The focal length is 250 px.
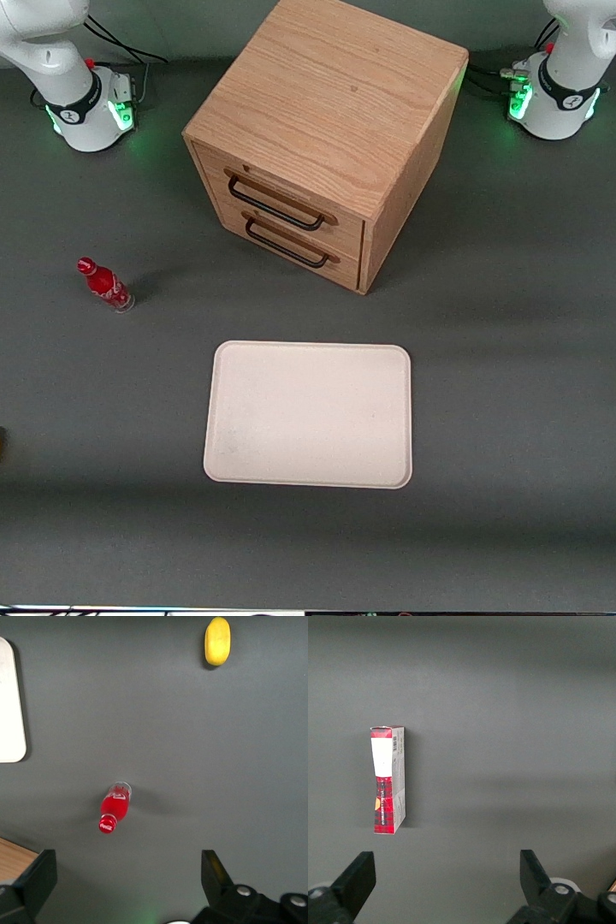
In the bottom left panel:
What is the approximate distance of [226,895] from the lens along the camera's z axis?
9.6 cm

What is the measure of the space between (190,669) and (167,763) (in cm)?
21.0

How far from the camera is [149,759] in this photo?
0.57 meters

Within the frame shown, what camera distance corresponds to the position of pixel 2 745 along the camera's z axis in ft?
1.83

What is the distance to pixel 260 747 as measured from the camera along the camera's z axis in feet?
1.89

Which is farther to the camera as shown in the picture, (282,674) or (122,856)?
(122,856)

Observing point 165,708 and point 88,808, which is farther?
point 88,808

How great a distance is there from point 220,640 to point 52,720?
0.39 meters

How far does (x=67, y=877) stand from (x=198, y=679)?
58.7cm

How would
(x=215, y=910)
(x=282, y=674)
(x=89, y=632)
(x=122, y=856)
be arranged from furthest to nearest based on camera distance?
(x=122, y=856), (x=282, y=674), (x=89, y=632), (x=215, y=910)

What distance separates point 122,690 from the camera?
538mm

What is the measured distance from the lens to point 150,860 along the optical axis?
633mm

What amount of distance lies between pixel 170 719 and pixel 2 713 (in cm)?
38.1

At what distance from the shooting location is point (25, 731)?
0.55m

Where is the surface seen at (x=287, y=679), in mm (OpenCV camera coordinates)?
(288, -195, 545)

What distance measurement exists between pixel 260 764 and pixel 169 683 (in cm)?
28.2

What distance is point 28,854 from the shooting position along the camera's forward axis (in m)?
0.60

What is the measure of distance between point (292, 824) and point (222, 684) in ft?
1.25

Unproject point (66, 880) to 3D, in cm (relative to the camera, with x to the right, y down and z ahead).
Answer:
(-23.2, 29.4, 64.0)

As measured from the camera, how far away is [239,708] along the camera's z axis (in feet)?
1.82

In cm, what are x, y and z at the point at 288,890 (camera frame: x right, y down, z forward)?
(35.6, 31.8, 66.4)

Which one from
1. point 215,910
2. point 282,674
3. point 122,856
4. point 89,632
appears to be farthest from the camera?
point 122,856
